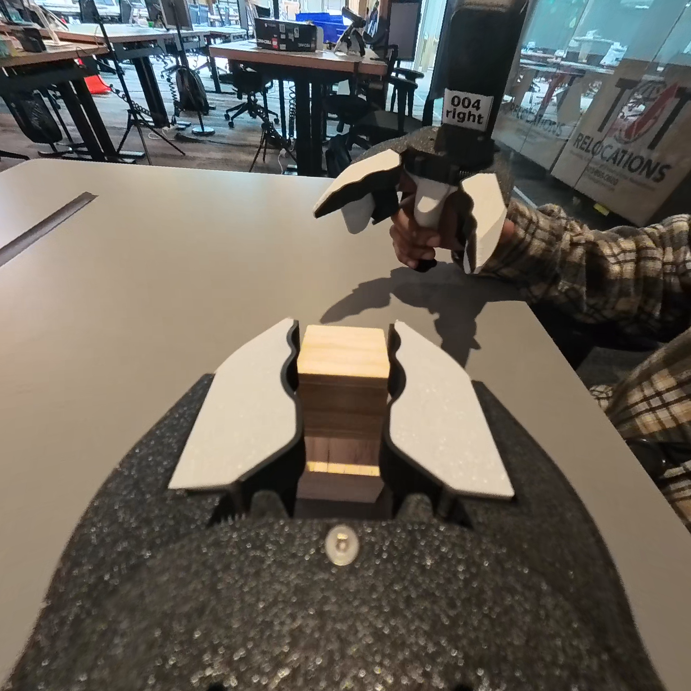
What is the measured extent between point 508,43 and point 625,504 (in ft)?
1.019

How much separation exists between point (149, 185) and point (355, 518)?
0.575 metres

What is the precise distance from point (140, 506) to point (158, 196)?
1.753ft

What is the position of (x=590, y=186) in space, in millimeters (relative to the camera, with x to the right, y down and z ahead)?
(1906, -1240, 2257)

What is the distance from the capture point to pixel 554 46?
284.9 centimetres

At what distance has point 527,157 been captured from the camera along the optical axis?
2973mm

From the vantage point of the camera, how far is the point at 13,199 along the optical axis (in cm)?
40.9

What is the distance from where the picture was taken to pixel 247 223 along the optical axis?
0.413m

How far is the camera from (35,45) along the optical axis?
5.174ft

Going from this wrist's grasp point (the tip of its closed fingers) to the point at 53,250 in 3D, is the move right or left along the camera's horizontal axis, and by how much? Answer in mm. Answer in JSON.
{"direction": "left", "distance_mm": 335}

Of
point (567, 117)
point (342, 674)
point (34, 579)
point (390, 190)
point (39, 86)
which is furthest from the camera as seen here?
point (567, 117)

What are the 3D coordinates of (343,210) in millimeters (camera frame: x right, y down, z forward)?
(-2, -118, 253)

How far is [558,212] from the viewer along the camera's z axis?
0.323 meters

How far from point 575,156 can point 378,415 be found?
3.329 meters

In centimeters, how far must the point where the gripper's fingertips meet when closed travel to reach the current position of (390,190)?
17.7

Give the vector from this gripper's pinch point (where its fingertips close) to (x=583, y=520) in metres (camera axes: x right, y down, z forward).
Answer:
(0.048, 0.045, -0.086)

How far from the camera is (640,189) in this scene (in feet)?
6.309

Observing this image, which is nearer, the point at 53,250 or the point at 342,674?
the point at 342,674

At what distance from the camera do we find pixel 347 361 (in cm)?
12.1

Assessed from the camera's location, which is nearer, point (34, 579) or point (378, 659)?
point (378, 659)

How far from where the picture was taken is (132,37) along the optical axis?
2238 millimetres

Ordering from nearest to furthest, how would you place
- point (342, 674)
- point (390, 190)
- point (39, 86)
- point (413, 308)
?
point (342, 674) → point (390, 190) → point (413, 308) → point (39, 86)

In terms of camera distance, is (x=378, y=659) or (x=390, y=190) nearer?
(x=378, y=659)

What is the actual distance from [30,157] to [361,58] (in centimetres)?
283.7

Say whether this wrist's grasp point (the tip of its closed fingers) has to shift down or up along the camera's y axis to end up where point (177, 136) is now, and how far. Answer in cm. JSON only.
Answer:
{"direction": "up", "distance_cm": 219.2}

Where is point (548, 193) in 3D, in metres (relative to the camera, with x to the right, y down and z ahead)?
(1.870, -1.402, 2.673)

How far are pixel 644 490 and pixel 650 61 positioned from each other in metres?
3.126
